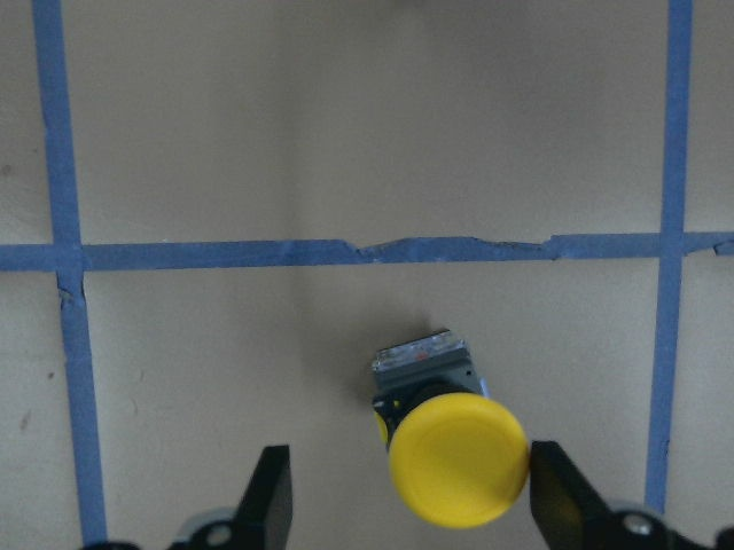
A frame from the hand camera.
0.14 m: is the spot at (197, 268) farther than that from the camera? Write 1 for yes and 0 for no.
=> 1
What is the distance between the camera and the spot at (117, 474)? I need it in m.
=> Estimated at 0.21 m.
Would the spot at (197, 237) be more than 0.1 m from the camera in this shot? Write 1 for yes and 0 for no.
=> 1
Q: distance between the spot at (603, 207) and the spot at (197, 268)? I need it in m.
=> ~0.16 m
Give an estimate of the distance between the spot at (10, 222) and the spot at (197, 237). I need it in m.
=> approx 0.07 m
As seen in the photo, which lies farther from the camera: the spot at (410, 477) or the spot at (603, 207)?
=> That's the spot at (603, 207).
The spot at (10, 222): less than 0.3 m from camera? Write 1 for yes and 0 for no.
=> 1
